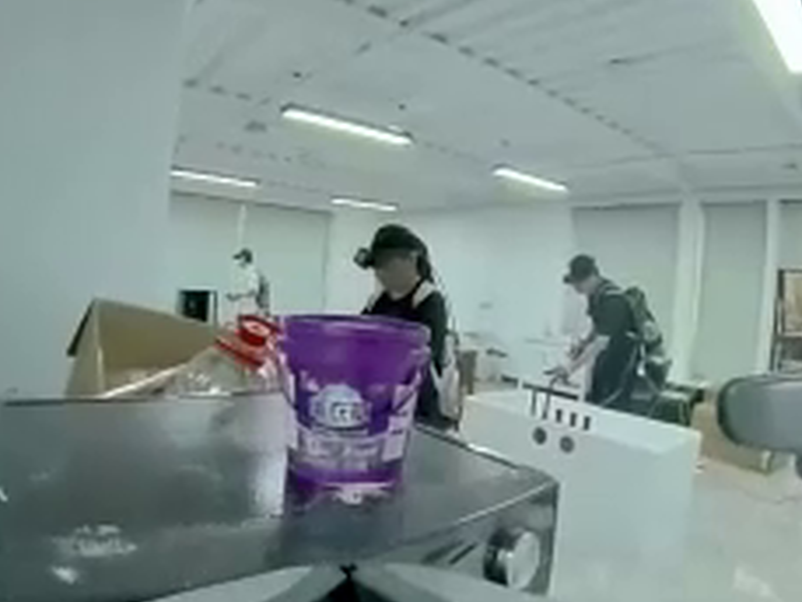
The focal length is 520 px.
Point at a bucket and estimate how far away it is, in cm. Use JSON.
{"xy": [351, 369], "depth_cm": 51.7}
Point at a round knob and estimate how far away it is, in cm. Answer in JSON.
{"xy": [513, 554], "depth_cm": 49.7}
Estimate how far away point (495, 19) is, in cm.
278.9
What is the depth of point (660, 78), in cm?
307.9
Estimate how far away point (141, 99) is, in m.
1.607
